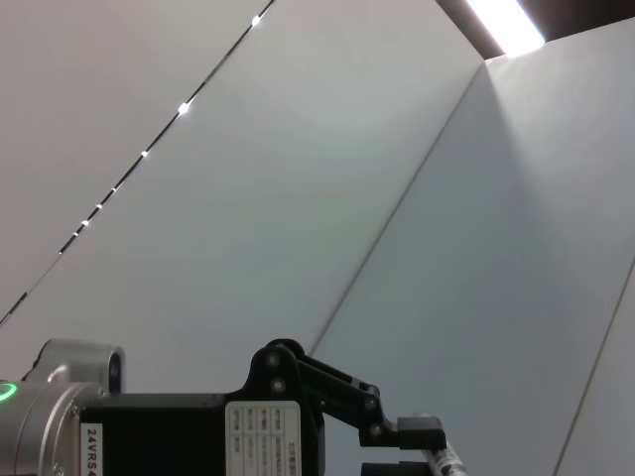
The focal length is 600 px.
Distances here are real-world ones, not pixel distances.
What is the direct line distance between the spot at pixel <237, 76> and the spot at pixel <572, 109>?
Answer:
47.6 centimetres
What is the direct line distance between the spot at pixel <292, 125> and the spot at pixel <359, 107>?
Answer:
13.2 centimetres
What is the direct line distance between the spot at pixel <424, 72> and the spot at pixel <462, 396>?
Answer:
61.4 centimetres
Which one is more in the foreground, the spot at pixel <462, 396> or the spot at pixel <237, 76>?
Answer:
the spot at pixel <462, 396>
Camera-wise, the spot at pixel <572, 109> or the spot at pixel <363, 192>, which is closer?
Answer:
the spot at pixel <572, 109>
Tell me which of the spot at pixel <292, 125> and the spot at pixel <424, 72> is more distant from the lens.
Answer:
the spot at pixel <424, 72>
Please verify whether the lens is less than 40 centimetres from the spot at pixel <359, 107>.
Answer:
no
